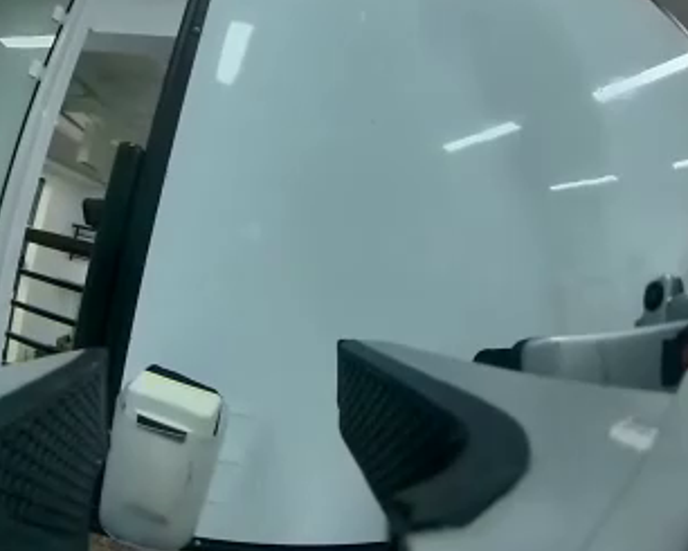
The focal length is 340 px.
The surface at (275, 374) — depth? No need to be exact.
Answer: approximately 260 mm
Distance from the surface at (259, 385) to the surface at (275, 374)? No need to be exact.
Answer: approximately 14 mm
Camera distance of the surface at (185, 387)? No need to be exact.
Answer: approximately 188 mm
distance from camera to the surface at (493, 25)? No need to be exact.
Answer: approximately 324 mm
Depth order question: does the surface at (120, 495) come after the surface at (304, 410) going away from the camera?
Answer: nope
